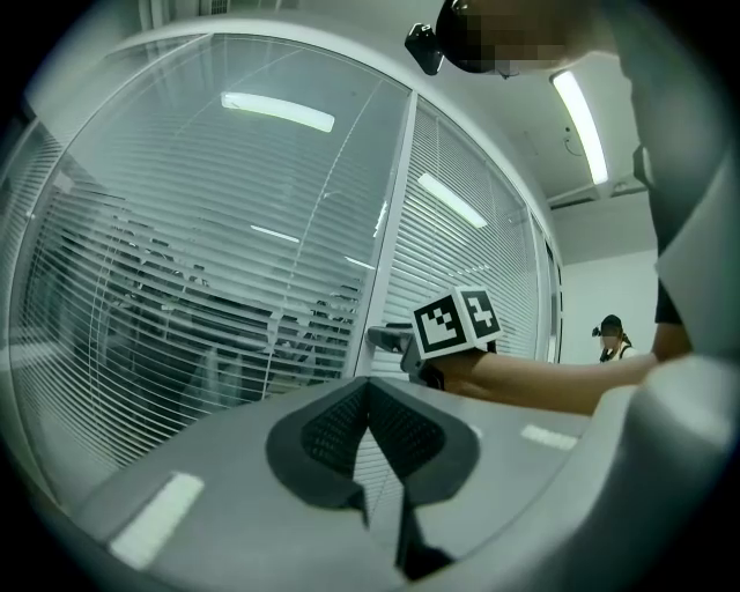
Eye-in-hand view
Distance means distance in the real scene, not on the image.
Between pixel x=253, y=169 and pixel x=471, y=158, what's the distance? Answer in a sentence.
As the crow flies, pixel x=253, y=169 to pixel x=471, y=158 is 100.8 centimetres.
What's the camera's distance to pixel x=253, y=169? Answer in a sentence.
Measured from the camera, pixel x=253, y=169 is 28.1 centimetres away.
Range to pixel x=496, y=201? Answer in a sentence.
Pixel x=496, y=201 is at a depth of 75.6 centimetres.
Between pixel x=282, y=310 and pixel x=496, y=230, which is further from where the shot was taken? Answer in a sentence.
Comparing pixel x=496, y=230 with pixel x=282, y=310, the object at greater depth is pixel x=496, y=230.
